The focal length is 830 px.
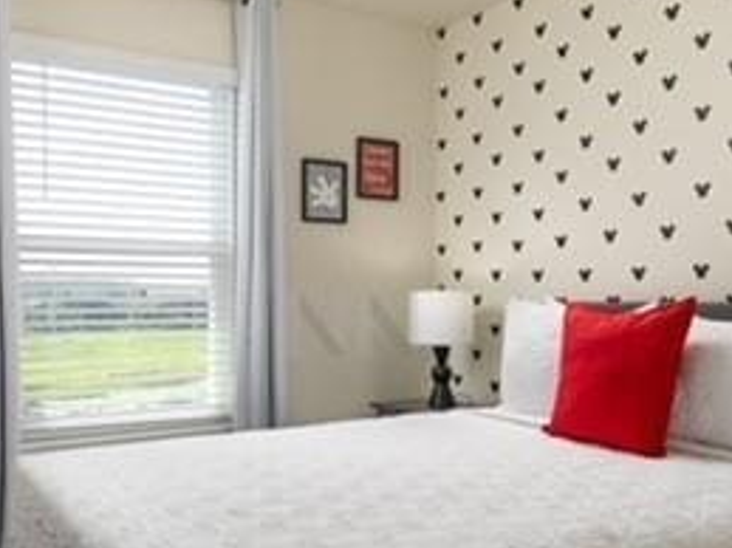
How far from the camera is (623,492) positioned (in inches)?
74.8

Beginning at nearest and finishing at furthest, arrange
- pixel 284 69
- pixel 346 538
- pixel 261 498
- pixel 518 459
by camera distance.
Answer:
pixel 346 538, pixel 261 498, pixel 518 459, pixel 284 69

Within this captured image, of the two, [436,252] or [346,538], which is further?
[436,252]

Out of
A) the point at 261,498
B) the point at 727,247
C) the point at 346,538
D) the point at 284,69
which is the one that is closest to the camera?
the point at 346,538

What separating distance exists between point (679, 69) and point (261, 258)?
1.76m

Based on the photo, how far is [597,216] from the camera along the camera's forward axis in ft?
11.0

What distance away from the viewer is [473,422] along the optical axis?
2940 mm

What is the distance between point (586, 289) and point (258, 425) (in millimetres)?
1469

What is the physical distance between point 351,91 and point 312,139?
33 centimetres

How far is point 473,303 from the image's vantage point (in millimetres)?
3850

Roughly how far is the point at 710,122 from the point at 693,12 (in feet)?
1.33

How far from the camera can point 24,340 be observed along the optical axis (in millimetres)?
3135

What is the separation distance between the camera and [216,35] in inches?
140

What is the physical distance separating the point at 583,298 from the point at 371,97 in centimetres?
142

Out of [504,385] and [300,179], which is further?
[300,179]

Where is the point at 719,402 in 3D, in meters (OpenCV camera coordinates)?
(1.00, 0.37, 2.35)

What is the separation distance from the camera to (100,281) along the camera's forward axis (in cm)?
331

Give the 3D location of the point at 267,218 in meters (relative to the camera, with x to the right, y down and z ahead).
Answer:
(-0.42, -0.23, 3.51)

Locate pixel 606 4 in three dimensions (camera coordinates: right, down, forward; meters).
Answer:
(0.94, -1.05, 3.35)

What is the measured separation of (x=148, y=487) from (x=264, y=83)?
2103mm

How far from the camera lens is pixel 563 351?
276 centimetres

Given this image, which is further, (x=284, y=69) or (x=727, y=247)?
(x=284, y=69)

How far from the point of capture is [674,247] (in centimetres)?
306
